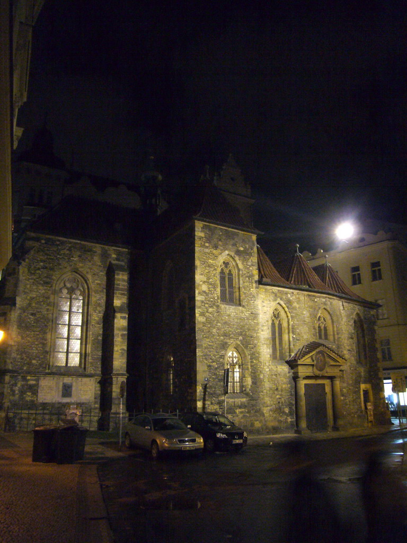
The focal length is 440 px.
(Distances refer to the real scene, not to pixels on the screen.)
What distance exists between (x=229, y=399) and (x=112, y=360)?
6618 millimetres

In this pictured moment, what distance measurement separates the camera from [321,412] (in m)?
25.2

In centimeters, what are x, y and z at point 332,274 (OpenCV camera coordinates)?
(921, 21, 3159)

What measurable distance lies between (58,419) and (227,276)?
36.9ft

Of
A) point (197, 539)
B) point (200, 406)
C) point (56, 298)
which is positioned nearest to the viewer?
point (197, 539)

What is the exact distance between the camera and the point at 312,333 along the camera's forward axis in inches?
1053

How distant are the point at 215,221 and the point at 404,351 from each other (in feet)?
78.7

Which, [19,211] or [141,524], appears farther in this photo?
[19,211]

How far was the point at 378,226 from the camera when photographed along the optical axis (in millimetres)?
43375

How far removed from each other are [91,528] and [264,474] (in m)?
6.04

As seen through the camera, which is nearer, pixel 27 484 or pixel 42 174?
pixel 27 484

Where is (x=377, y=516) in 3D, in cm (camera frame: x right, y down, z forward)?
(284, 399, 719)

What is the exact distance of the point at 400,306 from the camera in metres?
38.5

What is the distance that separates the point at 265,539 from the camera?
6051mm

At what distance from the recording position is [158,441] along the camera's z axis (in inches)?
571

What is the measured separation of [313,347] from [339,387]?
3169mm

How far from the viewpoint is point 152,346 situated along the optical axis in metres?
25.1

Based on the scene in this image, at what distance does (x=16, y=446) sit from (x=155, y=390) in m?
9.18

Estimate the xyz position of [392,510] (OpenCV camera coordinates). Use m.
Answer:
(3.25, 4.11, 7.57)

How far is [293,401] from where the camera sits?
24.4 meters

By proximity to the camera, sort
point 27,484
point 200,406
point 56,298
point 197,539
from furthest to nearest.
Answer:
point 56,298, point 200,406, point 27,484, point 197,539

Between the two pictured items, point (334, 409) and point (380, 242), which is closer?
point (334, 409)

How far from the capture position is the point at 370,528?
656 centimetres
